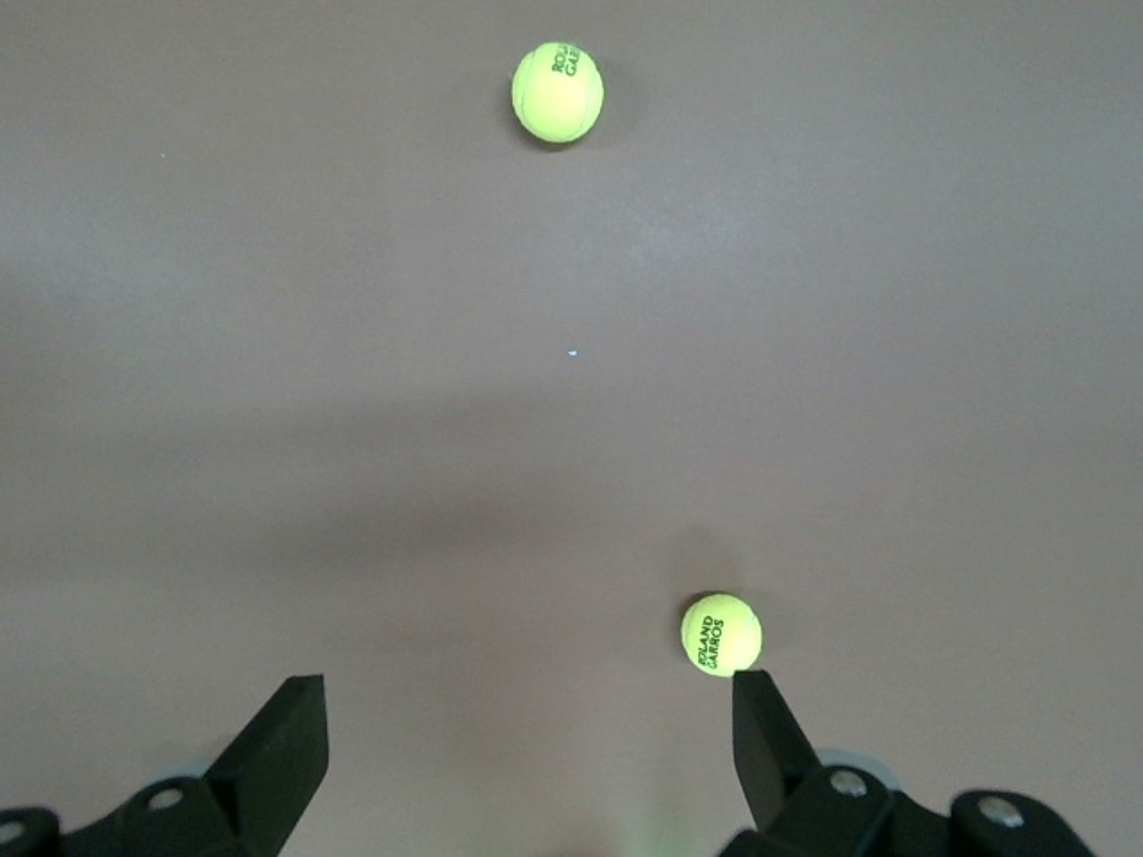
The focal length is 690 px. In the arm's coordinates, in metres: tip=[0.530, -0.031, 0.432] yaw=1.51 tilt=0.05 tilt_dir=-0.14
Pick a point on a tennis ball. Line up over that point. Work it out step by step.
Tennis ball: at (558, 84)
Spot straight below the gripper: (560, 414)
Offset right in the picture ≈ 0.004 m
Offset up in the picture ≈ 0.247 m
Picture right, in the arm's axes = (cos(yaw), sin(yaw)) = (cos(1.51), sin(1.51)) = (0.061, 0.998)
Picture up, in the arm's axes = (-sin(yaw), cos(yaw)) = (-0.998, 0.061)
Move = offset right · picture right + offset up · picture up = 0.004 · (0.061, 0.998) + 0.247 · (-0.998, 0.061) = (-0.246, 0.019) m
New position = tip + move = (0.530, -0.031) + (-0.246, 0.019) = (0.284, -0.012) m
Length of the move = √((-0.246)² + 0.019²) = 0.247 m
Lined up to begin with (within 0.02 m)? 0.247 ≥ 0.02, so no
